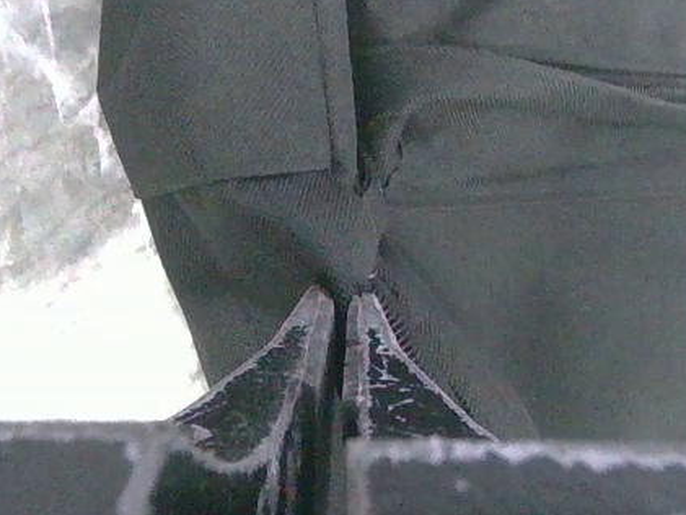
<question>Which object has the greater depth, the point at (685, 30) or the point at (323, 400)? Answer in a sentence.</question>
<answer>The farther one is the point at (685, 30).</answer>
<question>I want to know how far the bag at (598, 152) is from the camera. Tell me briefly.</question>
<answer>Somewhere near 255 mm.</answer>
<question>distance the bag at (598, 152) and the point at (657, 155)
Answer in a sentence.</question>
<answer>My estimate is 32 mm.</answer>
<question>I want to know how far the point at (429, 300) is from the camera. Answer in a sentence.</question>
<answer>That's 227 mm.</answer>
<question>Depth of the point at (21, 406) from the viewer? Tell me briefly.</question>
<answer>197 mm.</answer>
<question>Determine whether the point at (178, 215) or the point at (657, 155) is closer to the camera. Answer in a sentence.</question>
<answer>The point at (178, 215) is closest.</answer>
